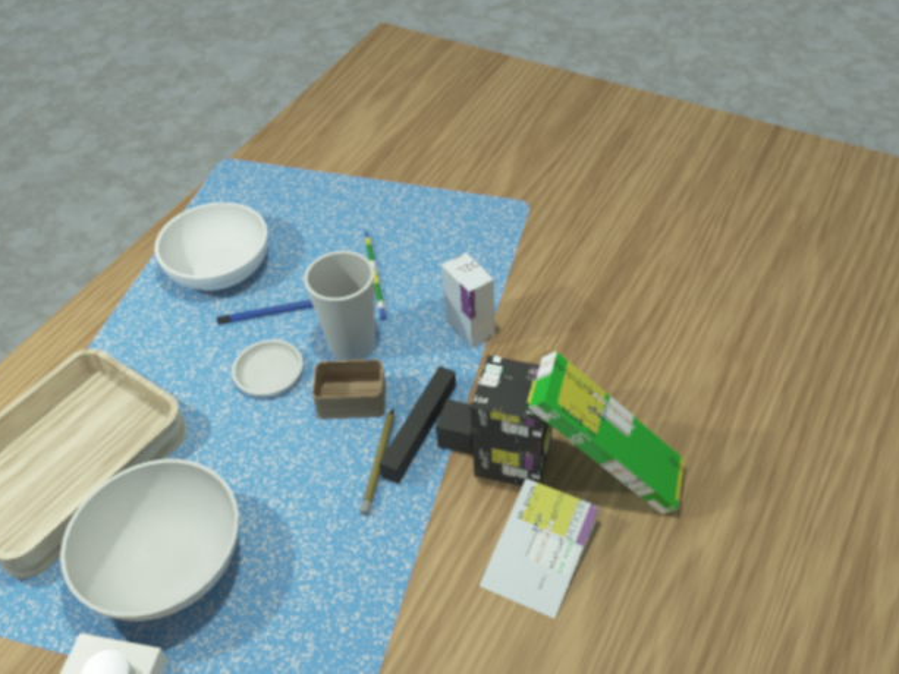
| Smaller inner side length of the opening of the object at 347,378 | 4cm |
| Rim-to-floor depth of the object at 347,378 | 3cm |
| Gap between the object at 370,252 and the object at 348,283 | 2cm |
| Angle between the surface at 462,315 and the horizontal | 90° |
